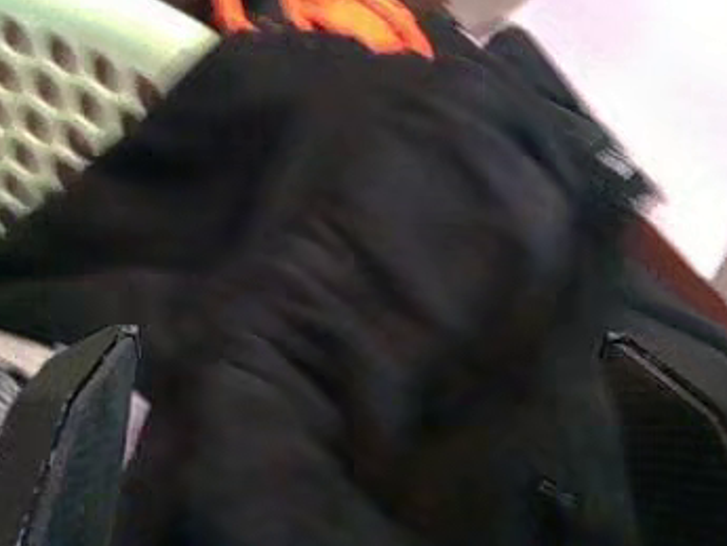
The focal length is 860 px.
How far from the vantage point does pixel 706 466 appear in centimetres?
8.8

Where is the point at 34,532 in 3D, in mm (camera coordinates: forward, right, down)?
(70, -28, 22)

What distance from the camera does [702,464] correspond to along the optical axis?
0.089 meters

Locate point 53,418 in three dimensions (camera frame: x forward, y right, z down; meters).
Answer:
(0.082, -0.030, 0.014)

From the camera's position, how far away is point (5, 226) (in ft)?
0.756

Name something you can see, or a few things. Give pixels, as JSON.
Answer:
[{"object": "black garment", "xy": [350, 235]}]

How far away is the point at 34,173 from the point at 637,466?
0.592 ft

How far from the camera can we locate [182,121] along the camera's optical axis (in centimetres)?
20.0

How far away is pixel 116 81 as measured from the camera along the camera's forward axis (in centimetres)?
21.6

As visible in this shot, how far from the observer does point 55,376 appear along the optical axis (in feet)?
0.299

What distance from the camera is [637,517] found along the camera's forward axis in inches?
4.12

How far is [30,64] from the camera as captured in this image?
0.210 metres

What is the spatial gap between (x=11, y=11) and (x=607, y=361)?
0.166 metres
